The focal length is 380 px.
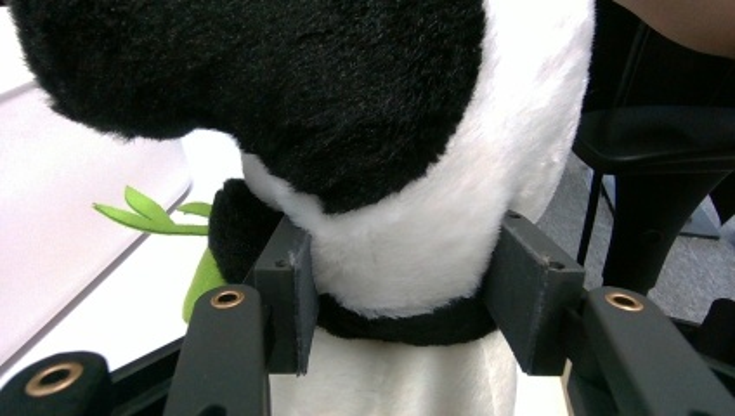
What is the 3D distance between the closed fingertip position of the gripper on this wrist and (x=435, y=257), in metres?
0.013

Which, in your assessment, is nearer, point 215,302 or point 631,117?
point 215,302

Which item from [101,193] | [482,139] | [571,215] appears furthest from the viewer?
[571,215]

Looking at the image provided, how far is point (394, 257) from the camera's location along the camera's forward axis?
10.8 cm

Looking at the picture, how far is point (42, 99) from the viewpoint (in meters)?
0.216

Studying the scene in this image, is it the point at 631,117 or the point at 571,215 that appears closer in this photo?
the point at 631,117

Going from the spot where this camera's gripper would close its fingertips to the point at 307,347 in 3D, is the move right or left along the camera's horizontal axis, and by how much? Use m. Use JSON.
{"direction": "left", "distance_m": 0.023}

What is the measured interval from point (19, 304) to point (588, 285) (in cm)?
121.9

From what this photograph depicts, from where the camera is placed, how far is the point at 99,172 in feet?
0.860

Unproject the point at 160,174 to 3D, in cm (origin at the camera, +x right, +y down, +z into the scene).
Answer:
(-17.5, -2.9, 31.6)

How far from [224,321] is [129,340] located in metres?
0.241

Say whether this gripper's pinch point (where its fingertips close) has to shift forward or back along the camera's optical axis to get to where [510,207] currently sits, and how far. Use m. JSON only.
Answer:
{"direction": "back", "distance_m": 0.019}

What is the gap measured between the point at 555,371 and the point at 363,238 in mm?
55

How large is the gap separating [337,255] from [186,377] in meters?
0.055

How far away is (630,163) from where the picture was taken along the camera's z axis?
341 mm

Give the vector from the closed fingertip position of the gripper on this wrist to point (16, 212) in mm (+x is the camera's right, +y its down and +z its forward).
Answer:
(-214, -5, 104)

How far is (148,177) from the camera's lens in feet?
0.998

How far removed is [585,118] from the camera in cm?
39.4

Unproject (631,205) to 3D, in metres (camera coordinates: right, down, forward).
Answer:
(0.300, -0.003, 0.424)

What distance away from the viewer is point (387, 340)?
0.104 meters

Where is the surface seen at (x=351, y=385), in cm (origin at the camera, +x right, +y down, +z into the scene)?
(-0.5, 4.9, 10.3)

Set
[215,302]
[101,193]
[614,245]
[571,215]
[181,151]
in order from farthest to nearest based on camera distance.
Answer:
[571,215], [614,245], [181,151], [101,193], [215,302]

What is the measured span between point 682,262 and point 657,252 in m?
0.902

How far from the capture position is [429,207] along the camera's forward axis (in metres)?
0.100

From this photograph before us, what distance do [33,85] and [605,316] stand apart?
0.284 metres

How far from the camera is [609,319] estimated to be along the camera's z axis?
6.2 centimetres

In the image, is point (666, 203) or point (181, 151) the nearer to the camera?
point (181, 151)
